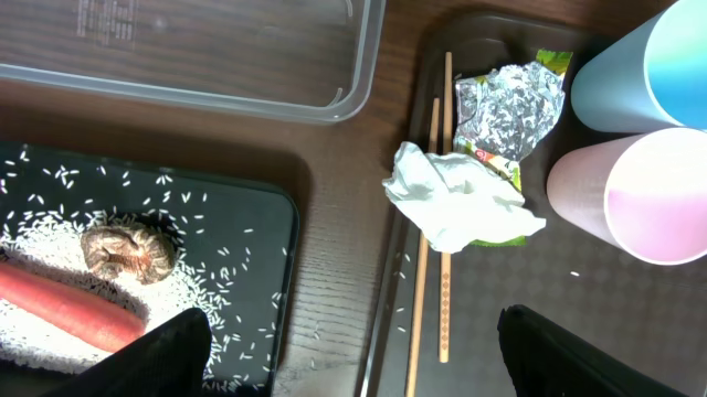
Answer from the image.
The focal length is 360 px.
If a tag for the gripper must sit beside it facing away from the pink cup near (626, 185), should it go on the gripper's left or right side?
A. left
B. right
A
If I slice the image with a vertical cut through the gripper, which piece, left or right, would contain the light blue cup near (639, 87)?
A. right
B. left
A
